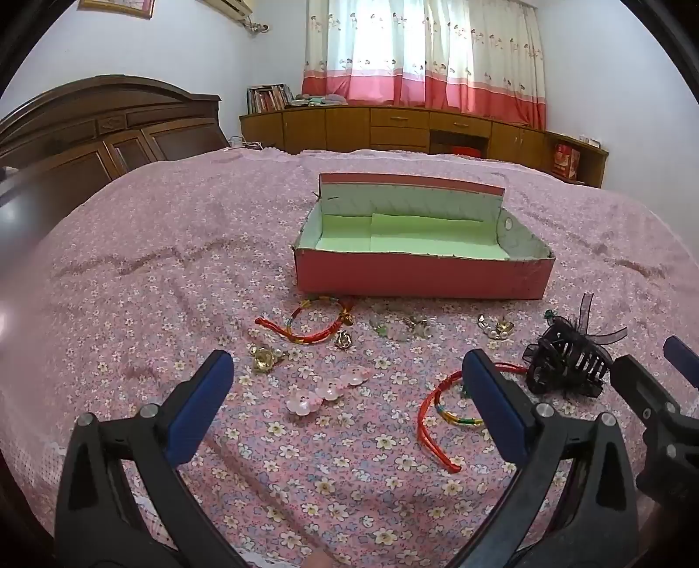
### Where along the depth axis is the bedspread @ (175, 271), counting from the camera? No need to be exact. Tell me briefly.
275 millimeters or so.

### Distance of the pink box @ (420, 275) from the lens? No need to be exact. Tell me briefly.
Approximately 214 millimeters.

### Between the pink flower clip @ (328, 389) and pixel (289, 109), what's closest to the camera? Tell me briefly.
The pink flower clip @ (328, 389), by the look of it.

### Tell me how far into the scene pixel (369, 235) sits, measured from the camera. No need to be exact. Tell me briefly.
344 millimeters, roughly.

